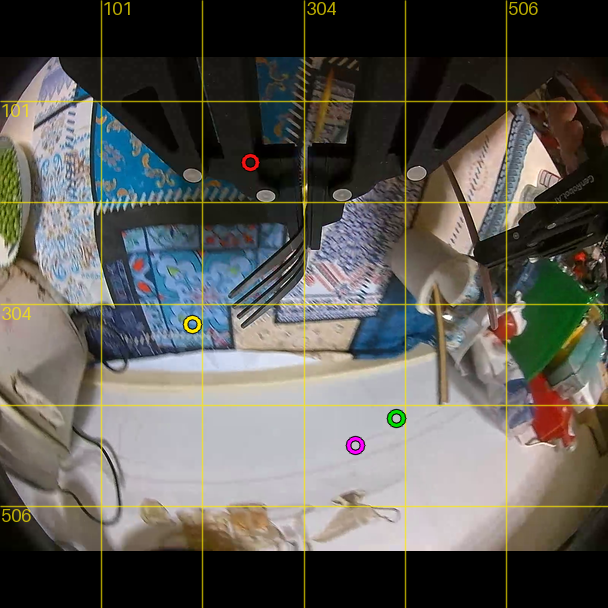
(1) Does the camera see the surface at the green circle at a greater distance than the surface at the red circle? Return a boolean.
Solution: true
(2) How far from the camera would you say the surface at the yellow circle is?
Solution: about 30.4 centimeters
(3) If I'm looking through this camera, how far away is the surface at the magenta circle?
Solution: about 31.9 centimeters
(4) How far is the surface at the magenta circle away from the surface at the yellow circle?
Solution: about 31.1 centimeters
